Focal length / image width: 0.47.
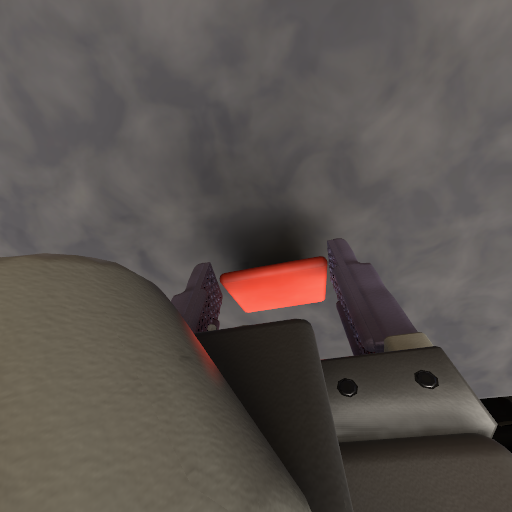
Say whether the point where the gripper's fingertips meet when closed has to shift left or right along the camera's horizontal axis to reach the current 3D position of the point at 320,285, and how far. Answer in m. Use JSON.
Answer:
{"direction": "right", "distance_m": 0.036}

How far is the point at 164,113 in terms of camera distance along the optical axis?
153 millimetres

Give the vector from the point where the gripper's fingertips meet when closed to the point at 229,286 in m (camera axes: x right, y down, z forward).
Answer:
(-0.027, 0.011, 0.010)

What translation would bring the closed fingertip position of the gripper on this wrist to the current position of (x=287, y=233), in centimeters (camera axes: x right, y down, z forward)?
(1.4, -2.6, 3.2)

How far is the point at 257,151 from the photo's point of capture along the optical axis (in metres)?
0.162

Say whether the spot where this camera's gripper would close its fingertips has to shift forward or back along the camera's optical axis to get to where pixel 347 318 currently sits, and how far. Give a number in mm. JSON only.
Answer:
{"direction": "back", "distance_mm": 36}

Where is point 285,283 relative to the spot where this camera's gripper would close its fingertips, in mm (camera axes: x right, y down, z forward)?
(11, 10, 14)

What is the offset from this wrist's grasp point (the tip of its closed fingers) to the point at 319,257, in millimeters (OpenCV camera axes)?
(30, -8, -1)

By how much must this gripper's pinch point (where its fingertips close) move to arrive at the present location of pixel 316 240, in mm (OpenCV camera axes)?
(36, -20, 34)

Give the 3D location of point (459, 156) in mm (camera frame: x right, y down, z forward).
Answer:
(127, -62, 159)

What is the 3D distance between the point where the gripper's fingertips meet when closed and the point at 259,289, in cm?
2.5

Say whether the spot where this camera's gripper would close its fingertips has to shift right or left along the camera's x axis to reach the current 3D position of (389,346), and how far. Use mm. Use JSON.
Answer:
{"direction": "right", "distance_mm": 31}

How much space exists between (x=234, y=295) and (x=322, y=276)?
63mm

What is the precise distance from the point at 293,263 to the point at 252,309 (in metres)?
0.072

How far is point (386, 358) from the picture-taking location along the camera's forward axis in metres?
0.065

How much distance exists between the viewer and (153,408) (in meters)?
0.020

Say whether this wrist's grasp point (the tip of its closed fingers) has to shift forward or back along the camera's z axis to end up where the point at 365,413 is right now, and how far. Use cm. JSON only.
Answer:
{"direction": "back", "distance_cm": 10.2}

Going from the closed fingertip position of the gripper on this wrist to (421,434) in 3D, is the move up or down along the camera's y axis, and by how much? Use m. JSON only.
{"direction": "down", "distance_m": 0.027}

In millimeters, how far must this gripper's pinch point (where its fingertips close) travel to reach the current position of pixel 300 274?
19

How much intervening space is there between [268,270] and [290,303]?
0.196ft
